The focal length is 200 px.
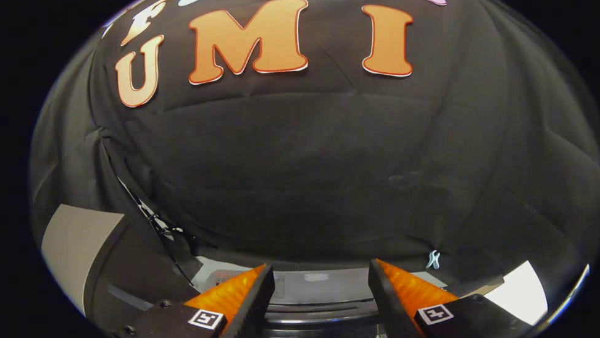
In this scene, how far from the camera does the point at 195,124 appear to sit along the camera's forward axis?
64.3 cm

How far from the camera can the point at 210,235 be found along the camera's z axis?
101.4cm

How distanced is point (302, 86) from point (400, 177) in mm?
492

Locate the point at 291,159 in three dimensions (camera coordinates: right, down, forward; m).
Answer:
(-0.028, -0.039, 0.680)

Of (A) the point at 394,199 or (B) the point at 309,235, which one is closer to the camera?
(A) the point at 394,199

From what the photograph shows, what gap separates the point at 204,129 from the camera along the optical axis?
0.65 metres

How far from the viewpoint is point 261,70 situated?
0.54 meters

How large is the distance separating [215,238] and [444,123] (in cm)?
125.5

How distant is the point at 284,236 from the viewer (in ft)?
2.89

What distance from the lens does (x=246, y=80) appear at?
1.826ft

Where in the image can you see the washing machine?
(315,322)

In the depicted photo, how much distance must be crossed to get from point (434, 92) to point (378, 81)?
0.20 metres

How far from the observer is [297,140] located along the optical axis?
2.119 ft

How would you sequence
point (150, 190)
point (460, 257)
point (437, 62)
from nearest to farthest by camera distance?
point (437, 62)
point (460, 257)
point (150, 190)

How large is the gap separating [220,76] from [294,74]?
0.23 m

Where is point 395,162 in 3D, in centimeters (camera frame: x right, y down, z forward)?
(33.3, -3.1, 65.1)

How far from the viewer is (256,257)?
40.35 inches

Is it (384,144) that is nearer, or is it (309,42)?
(309,42)
